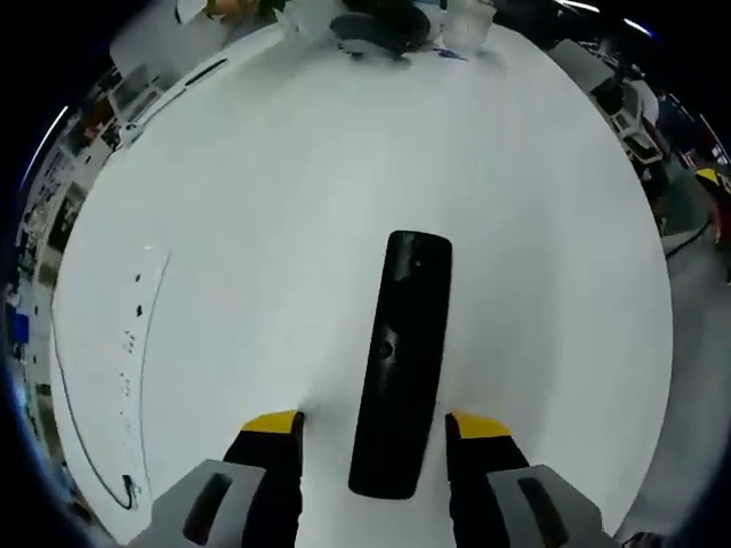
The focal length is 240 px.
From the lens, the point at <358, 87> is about 20 cm away.
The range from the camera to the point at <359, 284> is 14 cm.
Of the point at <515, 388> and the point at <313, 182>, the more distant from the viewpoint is the point at <313, 182>.
